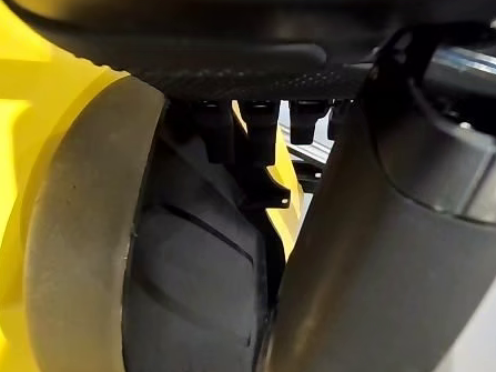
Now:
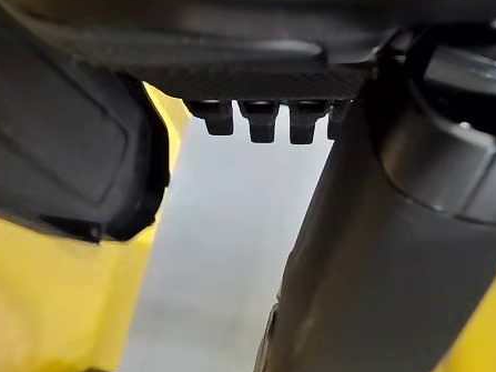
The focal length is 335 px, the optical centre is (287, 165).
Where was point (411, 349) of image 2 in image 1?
on the gripper
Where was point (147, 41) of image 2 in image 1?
on the gripper
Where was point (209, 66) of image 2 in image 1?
on the gripper
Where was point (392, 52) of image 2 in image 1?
on the gripper
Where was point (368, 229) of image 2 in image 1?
on the gripper
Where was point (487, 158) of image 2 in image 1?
on the gripper
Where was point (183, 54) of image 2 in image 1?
on the gripper
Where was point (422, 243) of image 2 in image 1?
on the gripper
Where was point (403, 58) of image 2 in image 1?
on the gripper
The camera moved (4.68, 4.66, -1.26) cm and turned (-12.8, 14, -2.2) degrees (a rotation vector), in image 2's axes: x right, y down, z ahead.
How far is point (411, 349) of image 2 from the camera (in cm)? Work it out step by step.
Match in image 1: it moves with the camera, so can't triangulate
Depth ≈ 6.6 cm
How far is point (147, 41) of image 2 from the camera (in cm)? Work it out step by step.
Match in image 1: it moves with the camera, so can't triangulate
Depth ≈ 5.8 cm
